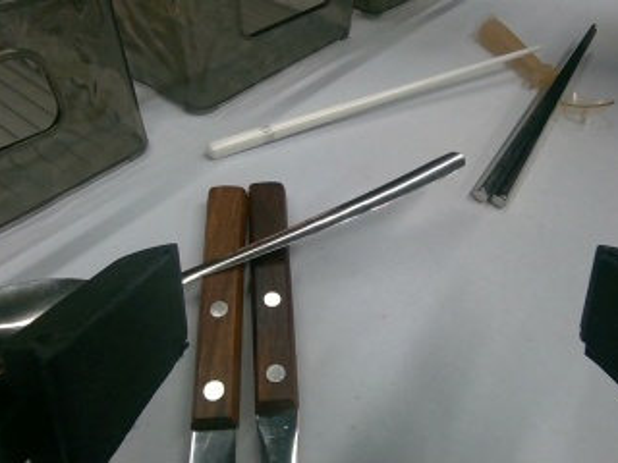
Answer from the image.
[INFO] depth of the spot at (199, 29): 0.20 metres.
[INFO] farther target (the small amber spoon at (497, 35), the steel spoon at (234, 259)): The small amber spoon.
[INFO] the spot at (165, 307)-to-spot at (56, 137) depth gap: 0.09 metres.
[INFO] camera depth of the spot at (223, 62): 0.22 metres.
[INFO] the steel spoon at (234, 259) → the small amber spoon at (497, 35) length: 0.28 metres.
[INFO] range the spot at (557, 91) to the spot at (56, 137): 0.29 metres.
